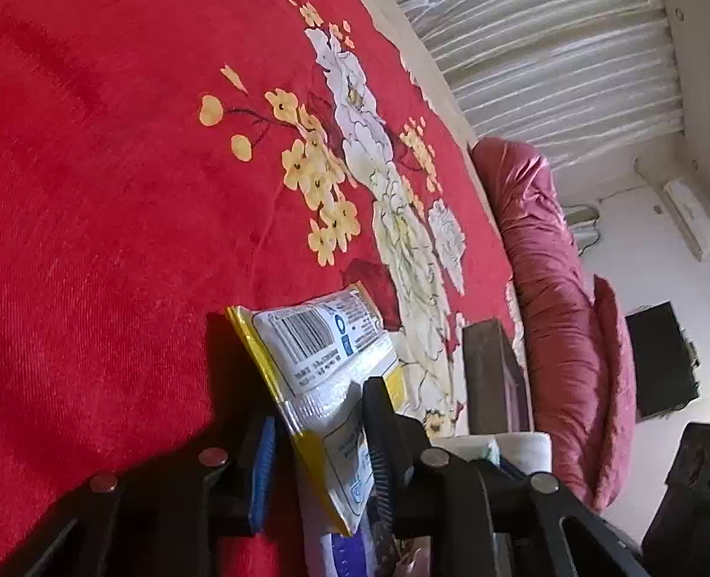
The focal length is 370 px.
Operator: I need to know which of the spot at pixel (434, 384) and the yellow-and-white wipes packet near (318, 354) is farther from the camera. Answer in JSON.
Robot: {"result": "spot at pixel (434, 384)"}
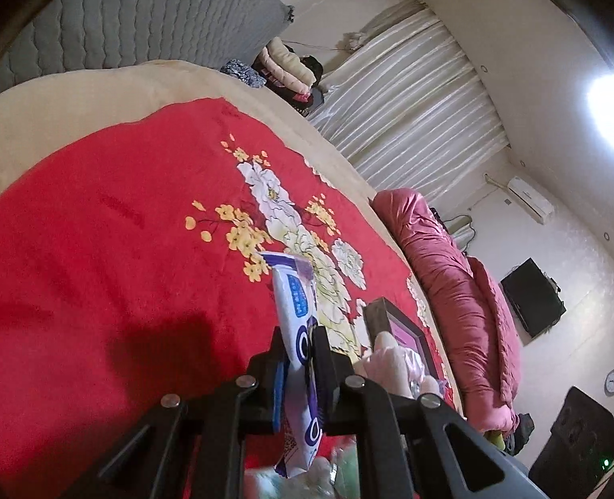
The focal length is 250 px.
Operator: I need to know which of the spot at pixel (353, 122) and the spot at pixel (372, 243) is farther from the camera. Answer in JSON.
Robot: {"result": "spot at pixel (353, 122)"}
